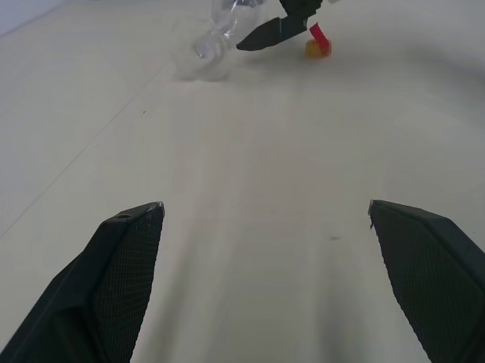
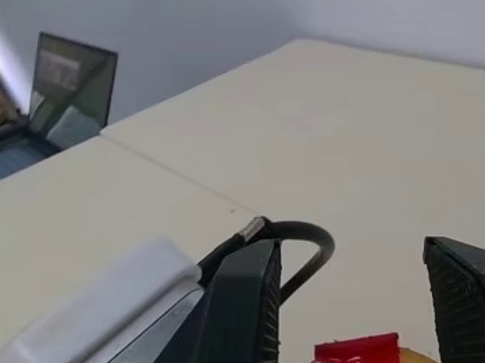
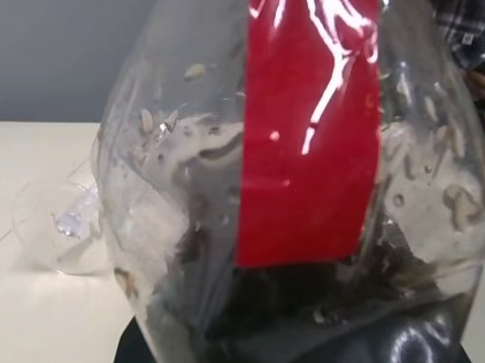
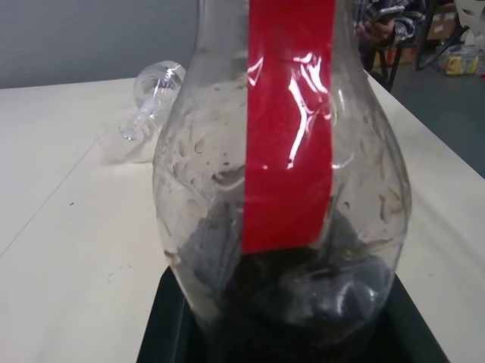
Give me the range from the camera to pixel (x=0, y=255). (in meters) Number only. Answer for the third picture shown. 0.321
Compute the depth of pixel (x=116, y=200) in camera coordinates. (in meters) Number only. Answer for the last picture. 0.287
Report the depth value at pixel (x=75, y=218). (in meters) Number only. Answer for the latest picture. 0.270
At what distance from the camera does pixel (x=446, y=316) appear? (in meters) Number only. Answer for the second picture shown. 0.086
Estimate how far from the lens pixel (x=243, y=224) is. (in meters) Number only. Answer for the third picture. 0.066
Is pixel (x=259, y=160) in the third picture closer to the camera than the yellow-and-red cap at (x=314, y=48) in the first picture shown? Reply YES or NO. YES.
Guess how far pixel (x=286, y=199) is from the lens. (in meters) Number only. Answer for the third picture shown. 0.065
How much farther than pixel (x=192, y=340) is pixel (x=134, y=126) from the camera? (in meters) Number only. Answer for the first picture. 0.158
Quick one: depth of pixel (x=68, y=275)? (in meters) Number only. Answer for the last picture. 0.216
